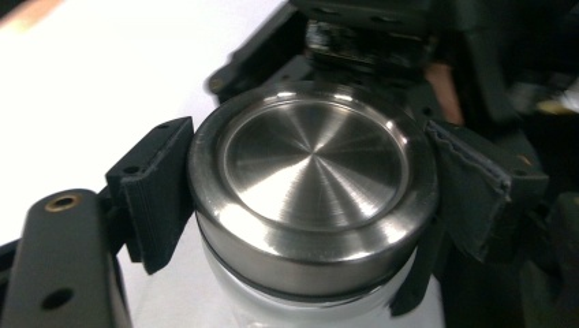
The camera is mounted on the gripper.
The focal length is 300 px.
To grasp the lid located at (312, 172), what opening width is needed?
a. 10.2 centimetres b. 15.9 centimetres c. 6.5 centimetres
c.
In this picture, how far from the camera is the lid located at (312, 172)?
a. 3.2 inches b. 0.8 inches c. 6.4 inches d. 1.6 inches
a.
